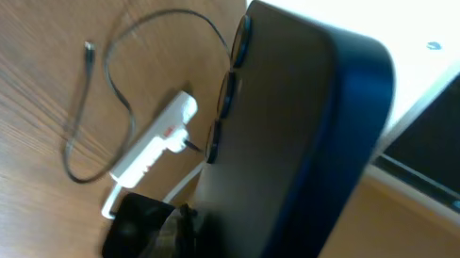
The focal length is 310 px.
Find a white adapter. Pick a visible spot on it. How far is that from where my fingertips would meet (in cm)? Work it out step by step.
Where the fingertips would meet: pixel (215, 222), depth ≈ 9.5 cm
White adapter: pixel (165, 137), depth ≈ 53.8 cm
Ahead = object depth − fingertip depth = 53.8 − 9.5 = 44.3 cm
Right of the fingertips ≈ -9.3 cm
Down from the fingertips ≈ 0.6 cm
Total distance = √(ahead² + right² + down²) = √(44.3² + (-9.3)² + 0.6²) = 45.3 cm
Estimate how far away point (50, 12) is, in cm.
30.7
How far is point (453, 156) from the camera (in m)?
0.720
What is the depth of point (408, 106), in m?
0.567
